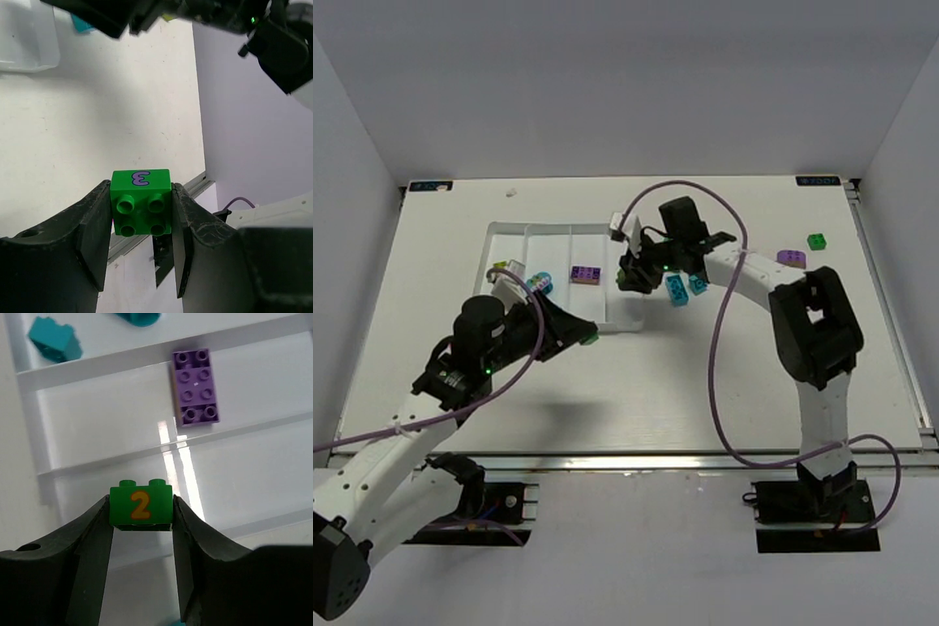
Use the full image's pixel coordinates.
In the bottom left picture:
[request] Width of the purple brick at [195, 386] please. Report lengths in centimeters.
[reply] Around 3.3 centimeters
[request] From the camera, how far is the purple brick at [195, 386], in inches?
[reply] Around 8.2 inches
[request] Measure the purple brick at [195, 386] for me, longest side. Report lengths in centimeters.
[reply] Around 6.3 centimeters
